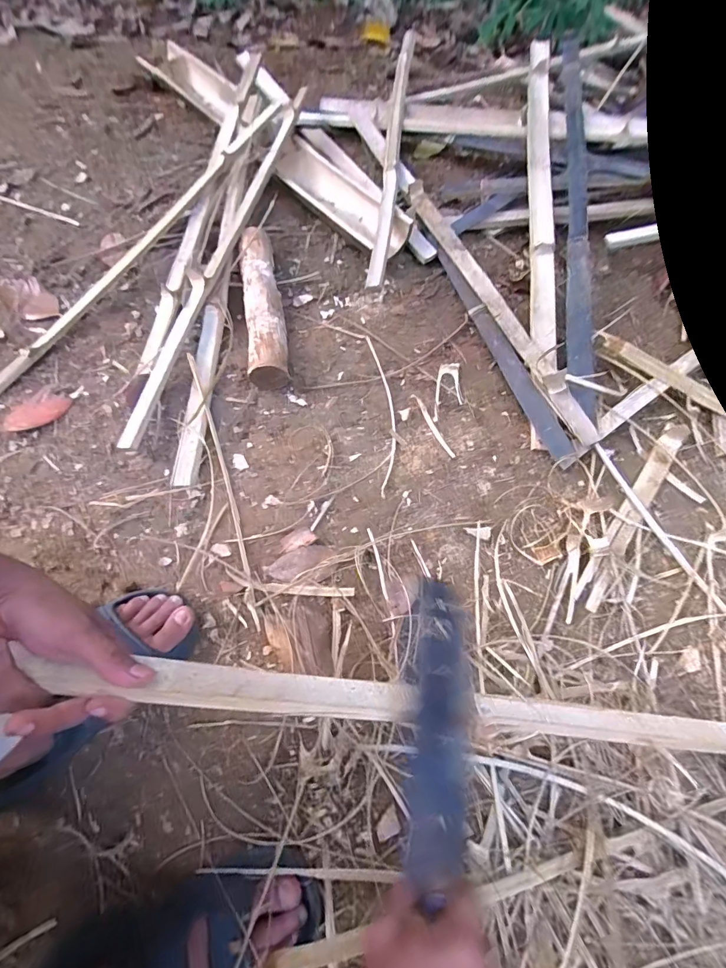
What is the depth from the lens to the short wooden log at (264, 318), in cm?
70.8
